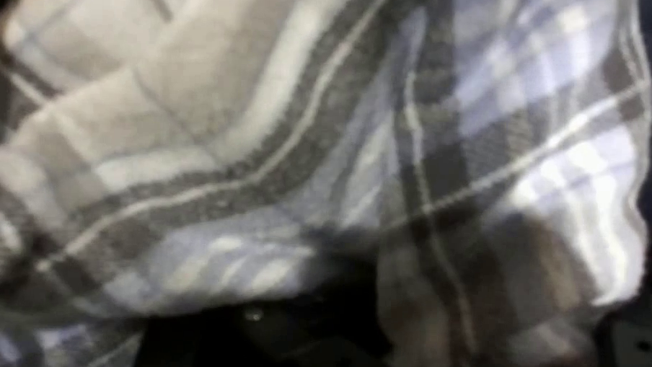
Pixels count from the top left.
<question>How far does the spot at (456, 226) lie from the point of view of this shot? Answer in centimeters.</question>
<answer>9.5 centimetres</answer>
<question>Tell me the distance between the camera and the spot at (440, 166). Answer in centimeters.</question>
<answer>9.5 centimetres</answer>
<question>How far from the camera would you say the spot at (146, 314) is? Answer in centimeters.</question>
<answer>9.4 centimetres</answer>
